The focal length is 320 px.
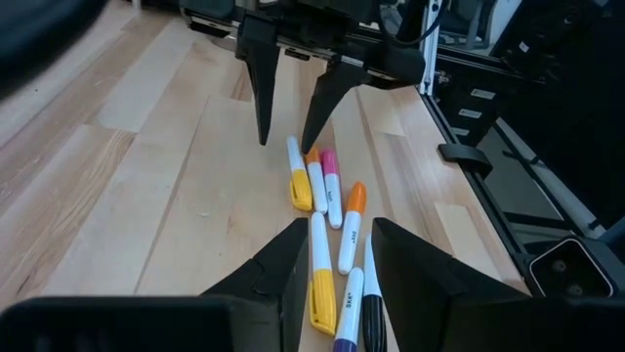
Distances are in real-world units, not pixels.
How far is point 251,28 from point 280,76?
18.3cm

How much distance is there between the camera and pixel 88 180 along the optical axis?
0.221 meters

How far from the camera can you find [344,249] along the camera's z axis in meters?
0.220

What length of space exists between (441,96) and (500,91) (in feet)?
0.358

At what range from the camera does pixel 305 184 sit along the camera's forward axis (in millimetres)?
254

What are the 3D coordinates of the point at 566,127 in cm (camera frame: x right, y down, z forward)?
(165.9, -33.7, 205.8)

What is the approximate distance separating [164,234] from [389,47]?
207 millimetres

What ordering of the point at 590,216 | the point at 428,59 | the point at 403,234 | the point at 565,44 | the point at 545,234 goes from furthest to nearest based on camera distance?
1. the point at 590,216
2. the point at 545,234
3. the point at 565,44
4. the point at 428,59
5. the point at 403,234

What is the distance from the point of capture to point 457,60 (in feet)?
1.801

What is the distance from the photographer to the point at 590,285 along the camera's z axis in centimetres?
19.9

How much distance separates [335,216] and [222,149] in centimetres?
11.7

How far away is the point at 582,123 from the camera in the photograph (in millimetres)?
1960

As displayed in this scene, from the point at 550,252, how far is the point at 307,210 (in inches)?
7.11

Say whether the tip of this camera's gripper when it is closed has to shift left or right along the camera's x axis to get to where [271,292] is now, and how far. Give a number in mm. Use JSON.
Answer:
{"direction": "left", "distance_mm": 18}

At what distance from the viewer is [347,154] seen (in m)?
0.313

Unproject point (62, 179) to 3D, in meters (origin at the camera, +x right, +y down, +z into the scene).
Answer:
(-0.175, 0.000, 0.216)

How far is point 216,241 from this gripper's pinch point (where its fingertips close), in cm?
12.8

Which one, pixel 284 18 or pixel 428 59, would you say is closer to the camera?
pixel 284 18

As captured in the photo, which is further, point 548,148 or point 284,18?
point 548,148

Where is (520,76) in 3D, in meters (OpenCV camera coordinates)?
(0.371, -0.184, 0.565)

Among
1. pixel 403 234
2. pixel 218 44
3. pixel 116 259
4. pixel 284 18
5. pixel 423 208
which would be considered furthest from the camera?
pixel 218 44

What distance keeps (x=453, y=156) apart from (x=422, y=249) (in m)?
0.292

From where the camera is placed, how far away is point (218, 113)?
1.027 ft

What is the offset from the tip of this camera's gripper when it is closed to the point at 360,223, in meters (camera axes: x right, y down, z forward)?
(0.026, 0.016, 0.141)

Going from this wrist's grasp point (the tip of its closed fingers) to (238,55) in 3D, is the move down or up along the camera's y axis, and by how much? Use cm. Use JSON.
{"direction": "up", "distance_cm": 11.0}

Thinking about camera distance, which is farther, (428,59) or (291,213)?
(428,59)

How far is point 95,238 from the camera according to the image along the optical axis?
0.192m
